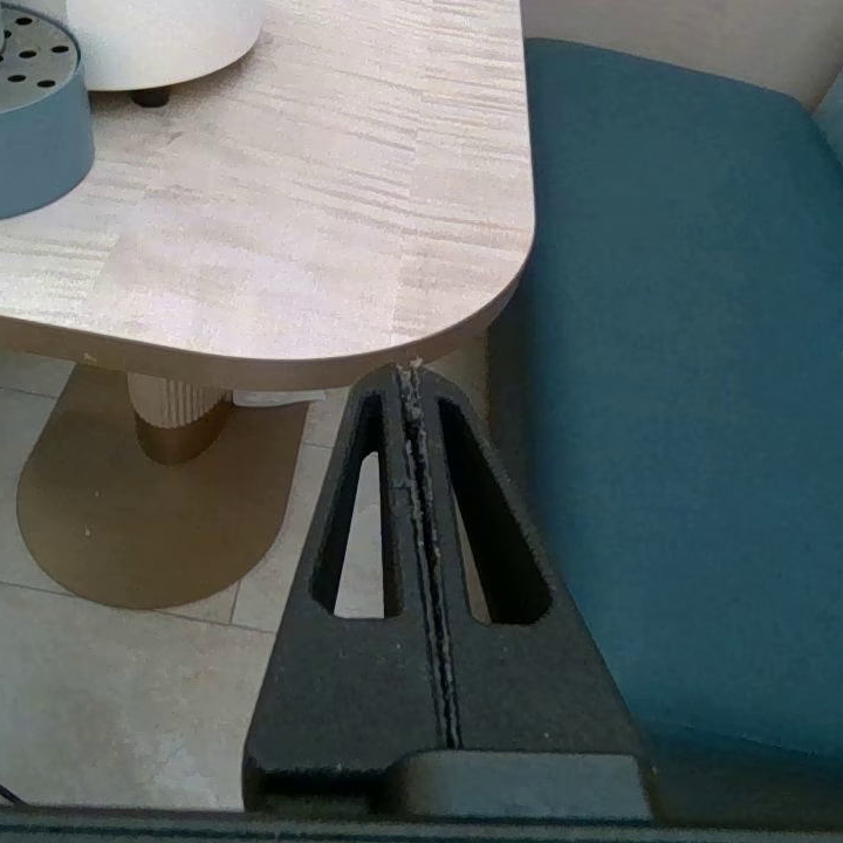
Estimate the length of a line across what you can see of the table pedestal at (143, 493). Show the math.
Actual span ≈ 38.8 cm
Edge pixels: (23, 472), (282, 518)
Span in the image = √((282 − 23)² + (518 − 472)²) = 263 px
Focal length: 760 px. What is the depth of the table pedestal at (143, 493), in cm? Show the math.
Depth = focal length × actual span / span in the image = 760 × 38.8 / 263 = 112.1 cm
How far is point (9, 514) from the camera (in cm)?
106.7
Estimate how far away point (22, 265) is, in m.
0.332
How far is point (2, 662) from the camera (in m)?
0.940
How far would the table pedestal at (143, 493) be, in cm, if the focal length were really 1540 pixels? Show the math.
Depth = focal length × actual span / span in the image = 1540 × 38.8 / 263 = 227.2 cm
